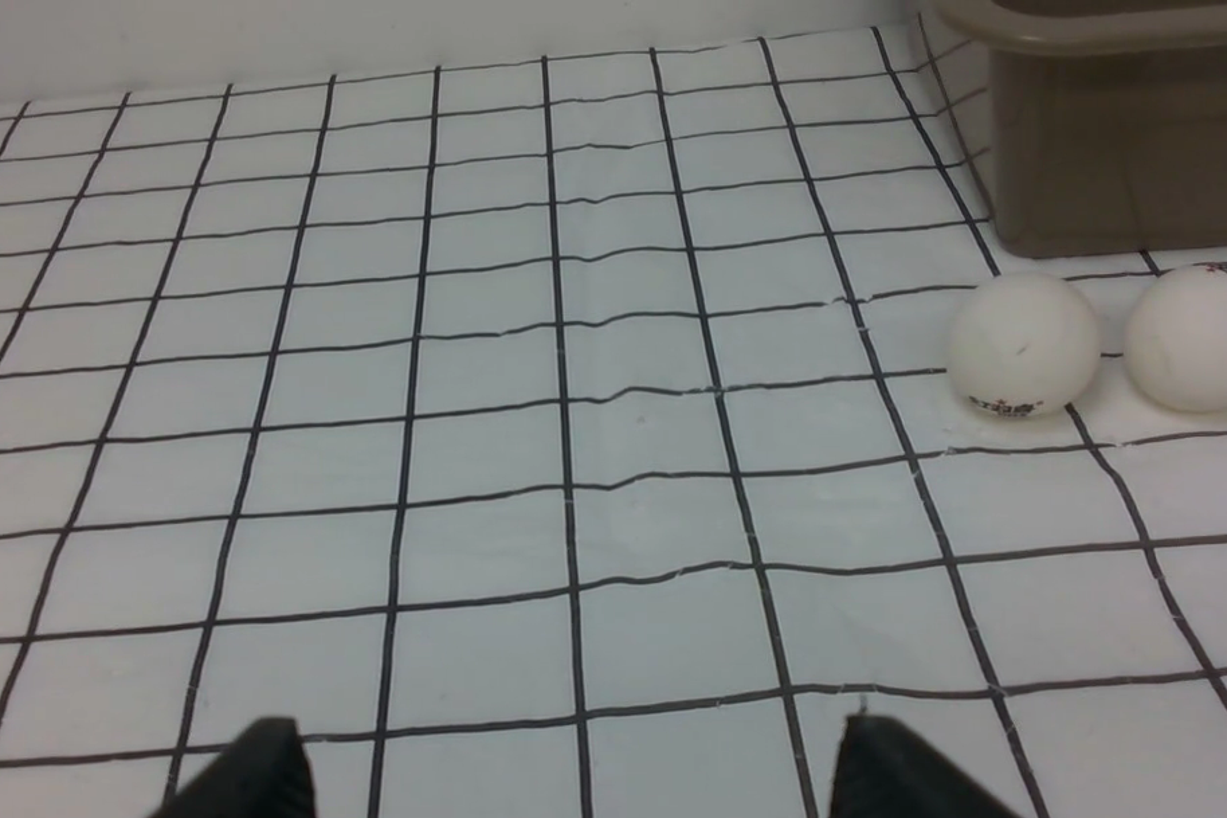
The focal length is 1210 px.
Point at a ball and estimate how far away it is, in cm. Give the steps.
Location: (1204, 333)
Edge pixels: (1206, 265), (1206, 411)
Size in the image = 411 - 265 = 146 px
Real size ≈ 3.9 cm
Distance from the camera = focal length × real size / size in the image = 1210 × 3.9 / 146 = 32.3 cm
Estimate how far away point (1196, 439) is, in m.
0.33
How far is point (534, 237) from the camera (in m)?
0.44
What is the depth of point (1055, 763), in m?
0.26
